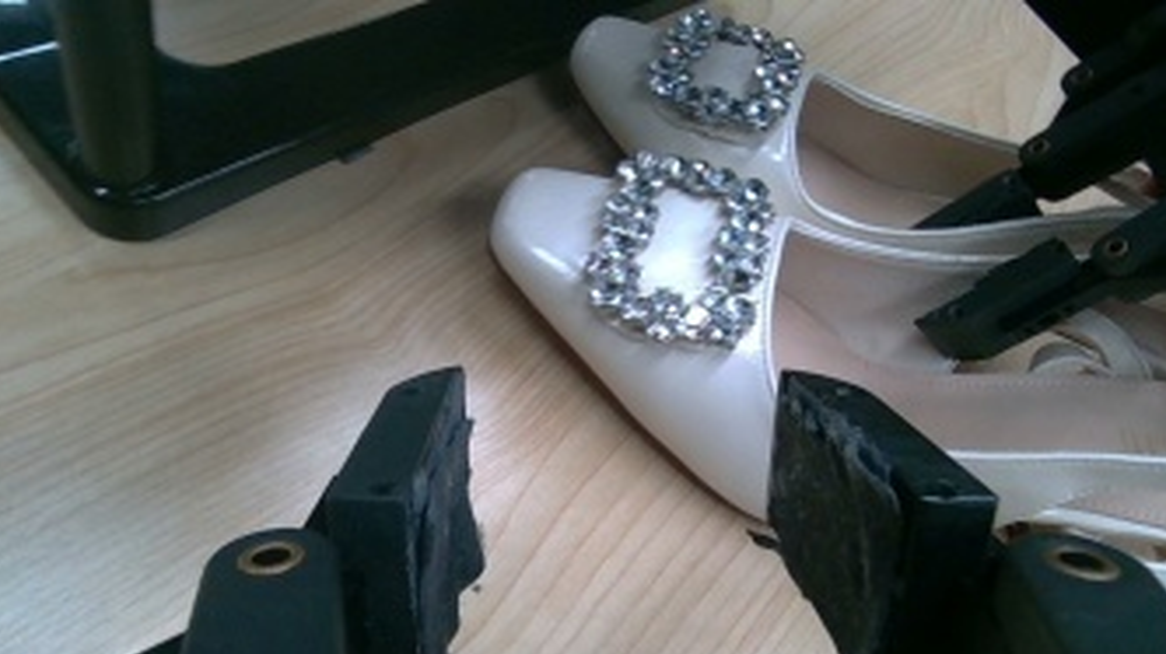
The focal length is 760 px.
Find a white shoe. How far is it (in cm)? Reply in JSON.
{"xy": [1122, 480], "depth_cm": 18.7}
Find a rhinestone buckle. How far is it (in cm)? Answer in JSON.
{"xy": [702, 323], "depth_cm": 17.6}
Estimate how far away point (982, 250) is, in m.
0.212
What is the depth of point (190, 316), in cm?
17.3
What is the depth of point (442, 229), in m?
0.211
